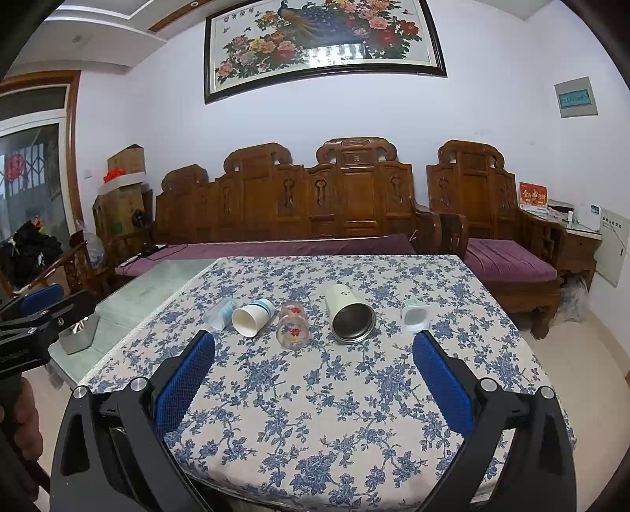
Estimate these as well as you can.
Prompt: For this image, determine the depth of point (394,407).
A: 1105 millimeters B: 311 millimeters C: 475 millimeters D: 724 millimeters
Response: B

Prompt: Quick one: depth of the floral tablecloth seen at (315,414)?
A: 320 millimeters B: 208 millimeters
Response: A

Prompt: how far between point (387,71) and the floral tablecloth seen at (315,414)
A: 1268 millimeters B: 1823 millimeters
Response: B

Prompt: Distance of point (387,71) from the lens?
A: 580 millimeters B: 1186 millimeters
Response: B

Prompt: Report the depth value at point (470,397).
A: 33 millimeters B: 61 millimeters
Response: B

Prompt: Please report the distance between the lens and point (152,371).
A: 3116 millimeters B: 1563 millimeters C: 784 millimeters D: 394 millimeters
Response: D

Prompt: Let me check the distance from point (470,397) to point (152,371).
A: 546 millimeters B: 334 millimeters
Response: A

